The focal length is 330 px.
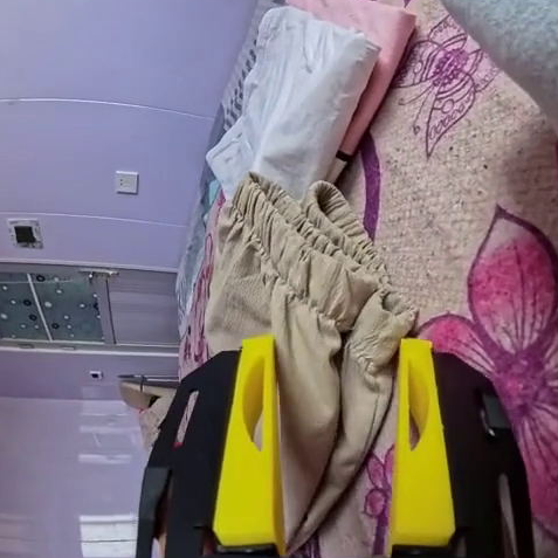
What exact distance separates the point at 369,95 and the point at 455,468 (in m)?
0.227

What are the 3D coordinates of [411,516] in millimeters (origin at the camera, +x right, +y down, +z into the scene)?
(26, 48, 51)

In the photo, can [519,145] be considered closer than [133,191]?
Yes

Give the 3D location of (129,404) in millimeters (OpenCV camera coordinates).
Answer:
(-1417, 1076, 2766)

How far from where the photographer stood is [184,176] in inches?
57.30

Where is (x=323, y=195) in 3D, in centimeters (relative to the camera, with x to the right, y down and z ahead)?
(2.9, -5.7, 22.4)

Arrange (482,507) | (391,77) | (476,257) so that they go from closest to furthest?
(482,507)
(476,257)
(391,77)

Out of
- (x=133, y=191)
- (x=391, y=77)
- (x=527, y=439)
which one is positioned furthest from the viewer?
(x=133, y=191)

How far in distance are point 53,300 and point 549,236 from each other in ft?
7.668

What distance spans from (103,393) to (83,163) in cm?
220.1

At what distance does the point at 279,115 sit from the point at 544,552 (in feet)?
1.182

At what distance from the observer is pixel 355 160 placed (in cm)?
24.6

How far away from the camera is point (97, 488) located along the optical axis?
2301mm

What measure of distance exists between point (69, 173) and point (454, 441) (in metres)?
1.685

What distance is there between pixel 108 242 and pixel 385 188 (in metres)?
1.739

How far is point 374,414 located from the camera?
167 mm

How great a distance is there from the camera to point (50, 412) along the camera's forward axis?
8.516 ft

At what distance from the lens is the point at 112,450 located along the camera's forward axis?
2569 mm

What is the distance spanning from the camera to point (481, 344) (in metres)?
0.118

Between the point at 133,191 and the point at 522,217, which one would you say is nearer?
the point at 522,217

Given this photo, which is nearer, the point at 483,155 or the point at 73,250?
the point at 483,155

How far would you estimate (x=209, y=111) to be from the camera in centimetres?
126.1

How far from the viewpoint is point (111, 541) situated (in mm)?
2031
